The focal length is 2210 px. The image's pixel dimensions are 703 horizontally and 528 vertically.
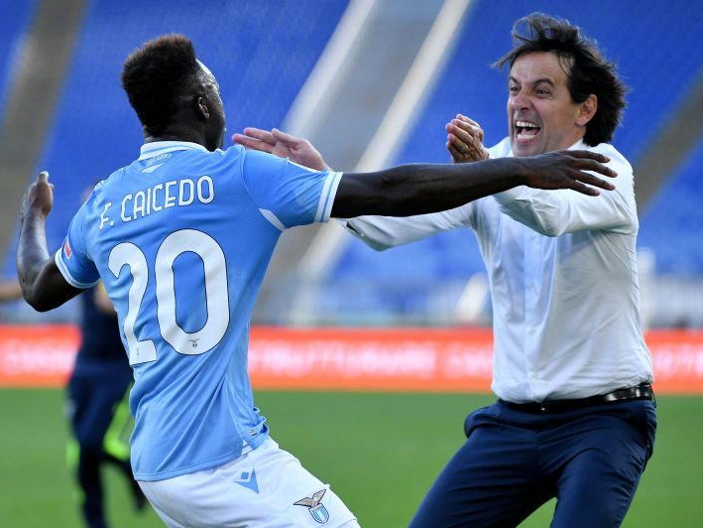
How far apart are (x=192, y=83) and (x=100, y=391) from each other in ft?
25.5

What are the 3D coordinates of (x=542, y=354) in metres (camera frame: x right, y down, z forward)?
(0.71, 0.33, 8.16)

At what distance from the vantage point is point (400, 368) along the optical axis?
1256 inches

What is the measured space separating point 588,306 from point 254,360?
79.1ft

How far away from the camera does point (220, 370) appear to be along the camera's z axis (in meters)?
6.61

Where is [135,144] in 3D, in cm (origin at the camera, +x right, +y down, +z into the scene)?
(-420, -232, 4294)

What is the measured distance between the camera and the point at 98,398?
14.5 meters

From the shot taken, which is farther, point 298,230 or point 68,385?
point 298,230

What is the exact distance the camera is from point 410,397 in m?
29.7

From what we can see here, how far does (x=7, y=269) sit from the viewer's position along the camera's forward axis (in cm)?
4040

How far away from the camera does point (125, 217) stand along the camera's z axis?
6840 mm

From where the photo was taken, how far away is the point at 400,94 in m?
46.1

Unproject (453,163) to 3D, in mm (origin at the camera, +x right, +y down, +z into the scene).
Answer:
(330, -325, 7145)

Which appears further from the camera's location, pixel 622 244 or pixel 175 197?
pixel 622 244

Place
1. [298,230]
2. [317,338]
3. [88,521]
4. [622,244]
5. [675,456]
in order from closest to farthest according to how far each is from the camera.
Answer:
[622,244] < [88,521] < [675,456] < [317,338] < [298,230]

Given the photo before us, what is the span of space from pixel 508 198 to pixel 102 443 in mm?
7390

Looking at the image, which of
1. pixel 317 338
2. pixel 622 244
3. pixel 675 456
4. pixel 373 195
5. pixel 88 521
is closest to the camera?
pixel 373 195

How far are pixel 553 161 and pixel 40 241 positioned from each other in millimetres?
2300

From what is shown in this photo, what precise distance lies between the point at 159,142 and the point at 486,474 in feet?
6.62

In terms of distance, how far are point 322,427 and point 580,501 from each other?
16415mm

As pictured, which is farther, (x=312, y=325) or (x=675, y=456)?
(x=312, y=325)

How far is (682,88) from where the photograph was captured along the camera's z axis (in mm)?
42033

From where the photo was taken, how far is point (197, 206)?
6.64 meters
